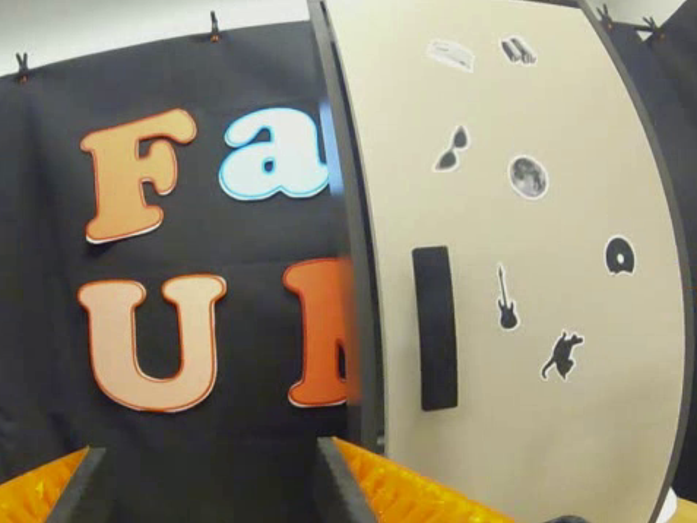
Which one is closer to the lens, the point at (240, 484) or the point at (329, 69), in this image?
The point at (329, 69).
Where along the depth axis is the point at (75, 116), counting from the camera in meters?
0.946m.
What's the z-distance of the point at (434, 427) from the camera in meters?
0.430m.
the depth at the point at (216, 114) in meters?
0.987m.
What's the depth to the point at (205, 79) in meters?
1.009m.
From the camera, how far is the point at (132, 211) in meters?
0.913m.
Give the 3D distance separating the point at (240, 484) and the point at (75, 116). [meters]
1.041m.
